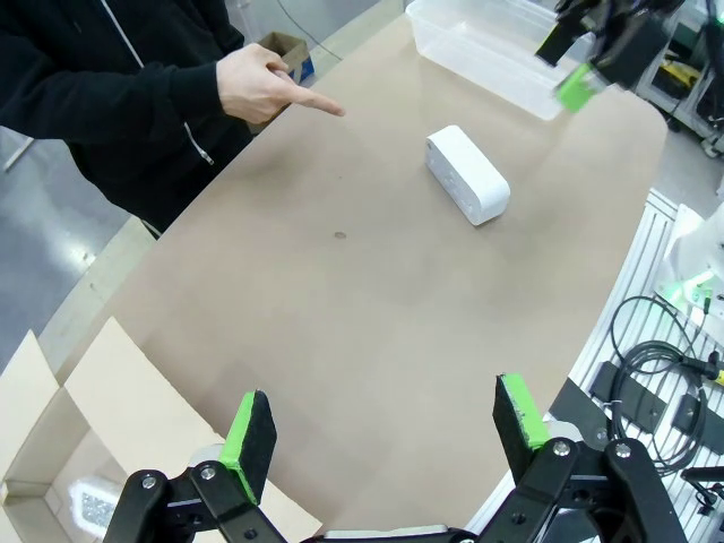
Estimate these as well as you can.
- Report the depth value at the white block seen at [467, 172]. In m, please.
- About 0.500 metres
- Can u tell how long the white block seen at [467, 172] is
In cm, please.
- About 14.1 centimetres
